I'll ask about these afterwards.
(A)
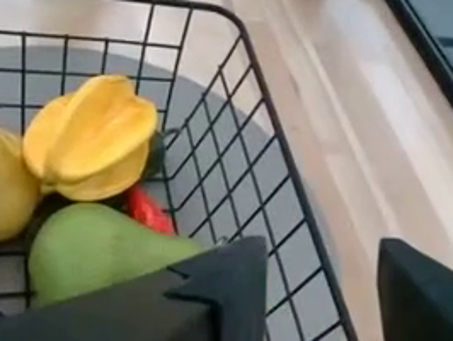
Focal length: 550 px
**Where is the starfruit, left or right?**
left

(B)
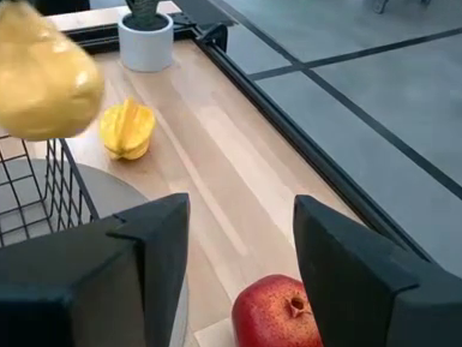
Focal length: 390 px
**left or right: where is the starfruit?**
left

